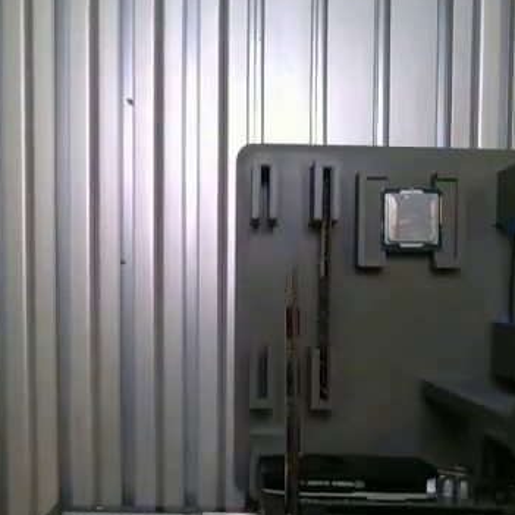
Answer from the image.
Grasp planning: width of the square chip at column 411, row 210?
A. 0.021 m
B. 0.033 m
B
